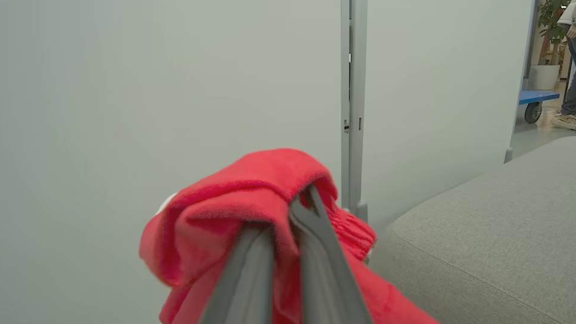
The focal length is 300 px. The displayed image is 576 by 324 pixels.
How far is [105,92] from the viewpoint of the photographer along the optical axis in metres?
0.473

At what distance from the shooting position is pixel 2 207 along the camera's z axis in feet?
1.433

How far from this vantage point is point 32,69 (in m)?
0.409

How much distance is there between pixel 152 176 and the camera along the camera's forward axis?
55.5cm

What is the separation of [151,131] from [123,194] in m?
0.130

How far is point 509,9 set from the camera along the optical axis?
105.9 cm

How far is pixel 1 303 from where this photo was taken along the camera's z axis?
0.467m

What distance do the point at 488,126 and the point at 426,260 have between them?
0.937m

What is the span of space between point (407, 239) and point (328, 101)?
1.223 ft

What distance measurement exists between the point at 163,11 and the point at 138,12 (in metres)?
0.040

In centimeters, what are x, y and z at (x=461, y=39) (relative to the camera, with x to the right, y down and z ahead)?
(56.5, -39.9, 95.1)

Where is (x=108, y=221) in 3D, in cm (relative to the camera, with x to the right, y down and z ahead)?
(-33.6, 11.1, 53.2)

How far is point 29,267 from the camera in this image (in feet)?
1.571

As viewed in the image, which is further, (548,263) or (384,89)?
(384,89)

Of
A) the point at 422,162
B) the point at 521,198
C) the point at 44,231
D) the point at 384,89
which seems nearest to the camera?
the point at 44,231

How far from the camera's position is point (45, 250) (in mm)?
487

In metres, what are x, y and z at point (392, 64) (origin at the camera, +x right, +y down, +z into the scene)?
(0.292, -0.274, 0.821)

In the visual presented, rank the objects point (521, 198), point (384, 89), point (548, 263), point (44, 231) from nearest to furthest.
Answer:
point (548, 263)
point (44, 231)
point (521, 198)
point (384, 89)

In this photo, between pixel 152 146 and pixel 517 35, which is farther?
pixel 517 35

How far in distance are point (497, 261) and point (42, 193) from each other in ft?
2.441

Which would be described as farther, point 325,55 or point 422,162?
point 422,162

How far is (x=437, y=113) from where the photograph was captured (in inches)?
38.95

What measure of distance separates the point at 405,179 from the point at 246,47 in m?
0.692
